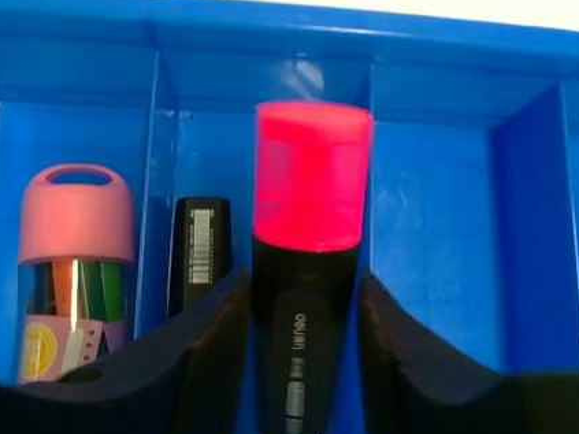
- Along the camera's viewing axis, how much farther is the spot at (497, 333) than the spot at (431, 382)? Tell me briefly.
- Roughly 17.8 centimeters farther from the camera.
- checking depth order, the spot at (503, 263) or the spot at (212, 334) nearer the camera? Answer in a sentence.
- It looks like the spot at (212, 334) is nearer.
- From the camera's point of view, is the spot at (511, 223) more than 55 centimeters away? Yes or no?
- no
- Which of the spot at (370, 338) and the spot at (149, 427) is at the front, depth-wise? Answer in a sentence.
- The closer one is the spot at (149, 427).
